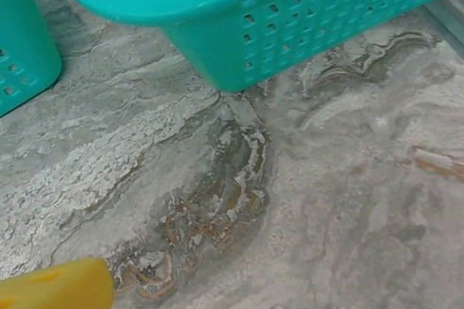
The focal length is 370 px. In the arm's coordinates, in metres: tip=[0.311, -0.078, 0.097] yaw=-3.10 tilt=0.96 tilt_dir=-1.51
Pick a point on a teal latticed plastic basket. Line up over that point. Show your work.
Teal latticed plastic basket: pixel (21, 56)
Where the gripper would land: (298, 302)
Gap right in the image ~ -0.135 m
Gap up in the image ~ 0.113 m
Image right, in the arm's axes = (cos(yaw), sin(yaw)) = (cos(-3.10), sin(-3.10)) = (-0.999, -0.042)
Image up, in the arm's axes = (-sin(yaw), cos(yaw)) = (0.042, -0.999)
Move = gap right * image right + gap up * image up = -0.135 * (-0.999, -0.042) + 0.113 * (0.042, -0.999) = (0.140, -0.107) m
New position = tip + move = (0.311, -0.078) + (0.140, -0.107) = (0.451, -0.185) m
Distance to move = sqrt(0.140**2 + (-0.107)**2) = 0.176 m
Lined up to begin with (within 0.02 m)? 0.176 >= 0.02, so no
